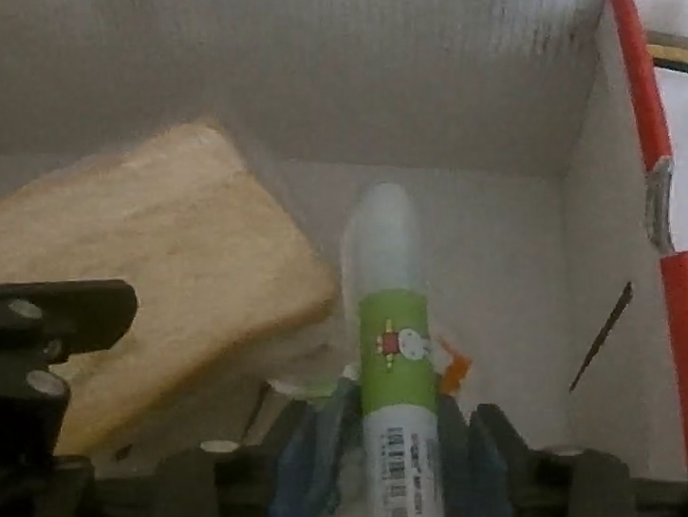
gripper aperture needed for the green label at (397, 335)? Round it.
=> 0.02 metres
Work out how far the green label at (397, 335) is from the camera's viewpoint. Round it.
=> 0.18 metres
